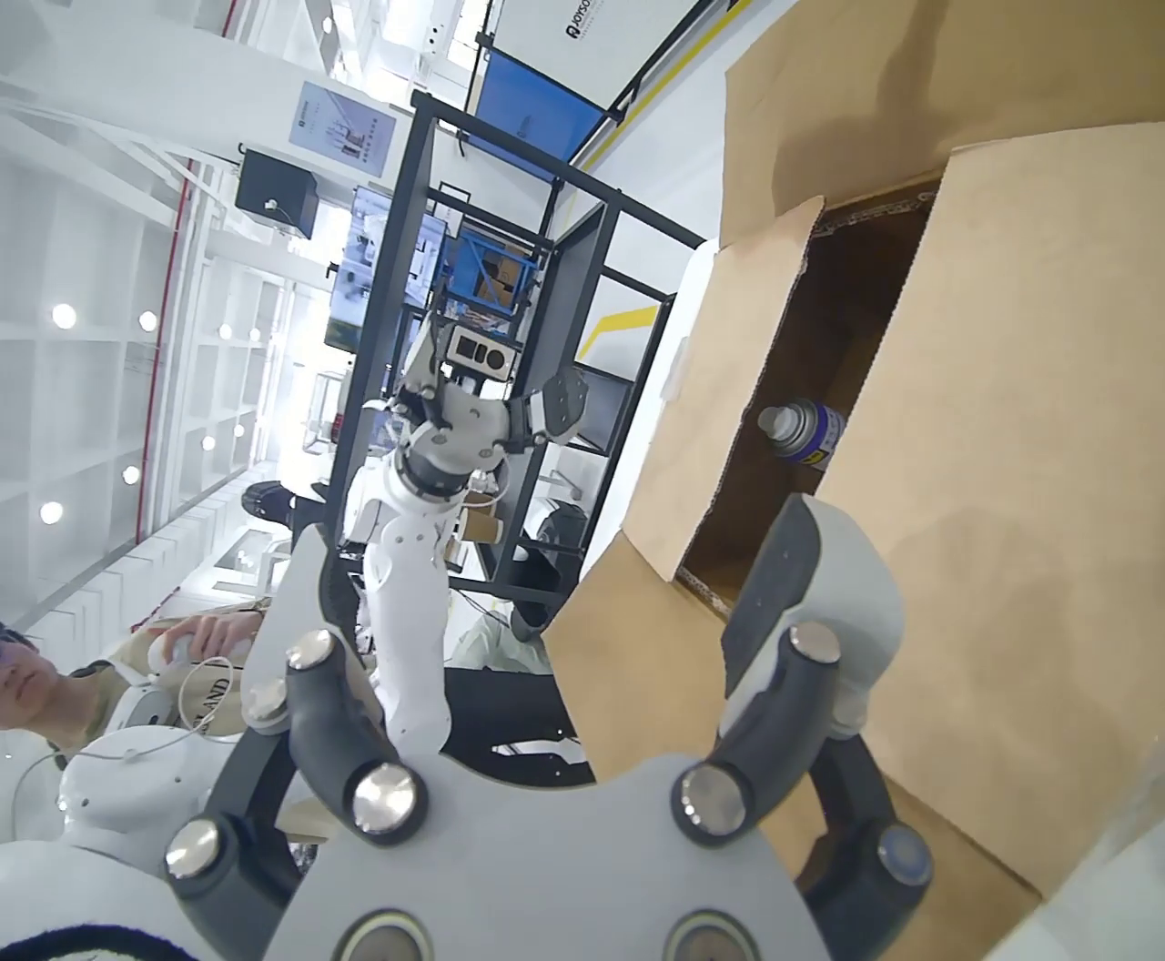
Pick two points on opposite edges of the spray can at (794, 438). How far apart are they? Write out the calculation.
True size ≈ 4.3 cm
Opposite edges: (784, 460), (812, 402)
Size in pixels = √((812 - 784)² + (460 - 402)²) = 64 px
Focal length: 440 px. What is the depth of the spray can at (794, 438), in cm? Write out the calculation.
Depth = focal length × true size / size in pixels = 440 × 4.3 / 64 = 29.6 cm
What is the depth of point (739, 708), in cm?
7.3
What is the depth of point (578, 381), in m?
0.325
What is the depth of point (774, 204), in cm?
27.9
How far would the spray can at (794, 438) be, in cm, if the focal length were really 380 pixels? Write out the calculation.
Depth = focal length × true size / size in pixels = 380 × 4.3 / 64 = 25.5 cm
